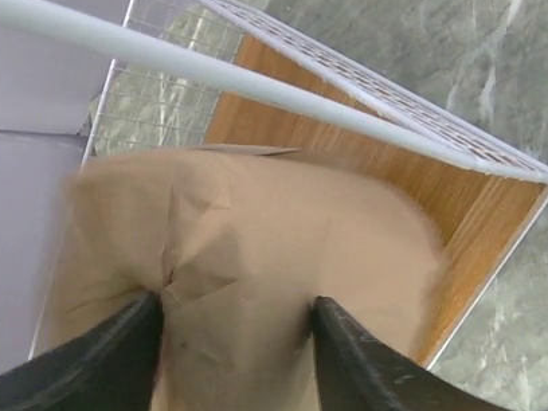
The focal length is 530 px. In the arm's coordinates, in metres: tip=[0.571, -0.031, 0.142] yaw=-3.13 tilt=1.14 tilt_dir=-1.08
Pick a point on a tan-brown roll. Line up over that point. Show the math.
Tan-brown roll: at (246, 242)
Going straight down, the gripper lands at: (236, 307)
Offset right in the picture ≈ 0.014 m
Offset up in the picture ≈ 0.018 m
Picture right, in the arm's axes = (cos(yaw), sin(yaw)) = (cos(-3.13), sin(-3.13)) = (-1.000, -0.012)
Picture up, in the arm's axes = (-sin(yaw), cos(yaw)) = (0.012, -1.000)
Move = offset right × picture right + offset up × picture up = 0.014 × (-1.000, -0.012) + 0.018 × (0.012, -1.000) = (-0.014, -0.018) m
Target = tip + move = (0.571, -0.031) + (-0.014, -0.018) = (0.557, -0.049) m
Length of the move = √((-0.014)² + (-0.018)²) = 0.023 m
Lined up to begin with (within 0.02 m)? 0.023 ≥ 0.02, so no
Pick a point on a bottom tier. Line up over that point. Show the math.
Bottom tier: at (488, 222)
Going straight down, the gripper lands at: (236, 307)
Offset right in the picture ≈ 0.028 m
Offset up in the picture ≈ 0.032 m
Picture right, in the arm's axes = (cos(yaw), sin(yaw)) = (cos(-3.13), sin(-3.13)) = (-1.000, -0.012)
Picture up, in the arm's axes = (-sin(yaw), cos(yaw)) = (0.012, -1.000)
Move = offset right × picture right + offset up × picture up = 0.028 × (-1.000, -0.012) + 0.032 × (0.012, -1.000) = (-0.028, -0.032) m
Target = tip + move = (0.571, -0.031) + (-0.028, -0.032) = (0.543, -0.063) m
Length of the move = √((-0.028)² + (-0.032)²) = 0.043 m
Lined up to begin with (within 0.02 m)? 0.043 ≥ 0.02, so no
